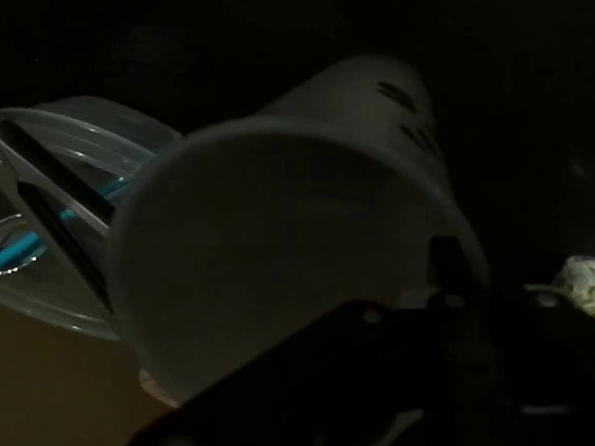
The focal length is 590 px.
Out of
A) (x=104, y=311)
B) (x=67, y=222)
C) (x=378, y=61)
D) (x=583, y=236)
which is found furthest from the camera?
(x=583, y=236)

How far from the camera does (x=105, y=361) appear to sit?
0.498 metres

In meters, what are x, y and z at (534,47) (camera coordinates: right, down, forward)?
(0.137, -0.102, 0.331)

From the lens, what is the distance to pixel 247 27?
0.353 metres

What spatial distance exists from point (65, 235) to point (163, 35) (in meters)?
0.132

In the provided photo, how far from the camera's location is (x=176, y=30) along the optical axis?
1.188ft

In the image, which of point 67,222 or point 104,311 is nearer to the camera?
point 67,222

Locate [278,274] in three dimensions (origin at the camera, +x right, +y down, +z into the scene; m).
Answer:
(-0.007, 0.020, 0.231)

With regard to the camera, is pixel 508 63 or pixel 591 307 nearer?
pixel 508 63

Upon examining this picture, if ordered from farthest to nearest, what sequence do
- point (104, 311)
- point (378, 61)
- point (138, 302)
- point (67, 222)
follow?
point (104, 311) → point (67, 222) → point (378, 61) → point (138, 302)

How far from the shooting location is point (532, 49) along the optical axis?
0.332 metres

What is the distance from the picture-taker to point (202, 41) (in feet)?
1.194

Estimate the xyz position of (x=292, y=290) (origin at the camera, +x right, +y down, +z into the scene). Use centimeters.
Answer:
(-0.2, 2.6, 23.1)

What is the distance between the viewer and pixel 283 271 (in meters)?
0.232

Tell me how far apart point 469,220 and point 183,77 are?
220 millimetres

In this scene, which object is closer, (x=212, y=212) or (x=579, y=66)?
(x=212, y=212)

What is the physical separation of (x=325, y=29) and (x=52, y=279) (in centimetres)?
24.8

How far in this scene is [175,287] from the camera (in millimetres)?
195

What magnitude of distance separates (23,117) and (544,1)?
28.4 centimetres

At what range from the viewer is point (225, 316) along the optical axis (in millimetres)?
209

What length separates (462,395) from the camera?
88mm

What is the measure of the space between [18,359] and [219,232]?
307 mm

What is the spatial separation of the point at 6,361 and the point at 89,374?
62 millimetres
